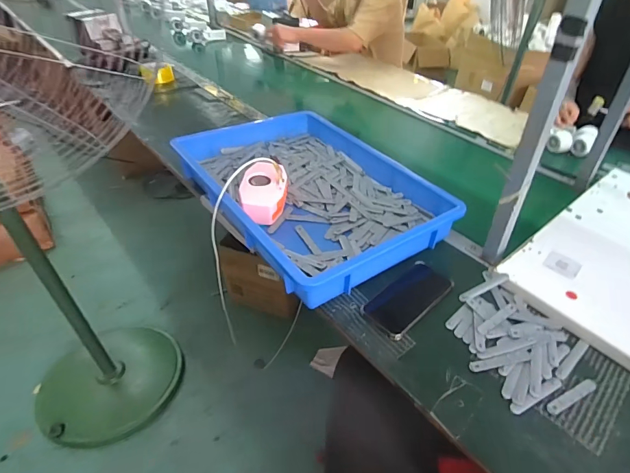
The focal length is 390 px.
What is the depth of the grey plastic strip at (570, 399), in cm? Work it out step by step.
Edges: (547, 412), (594, 381)
Real size: about 7.7 cm
Size in the image = sqrt((594 - 547)^2 + (412 - 381)^2) = 56 px
Depth = focal length * real size / size in the image = 390 * 7.7 / 56 = 53.6 cm
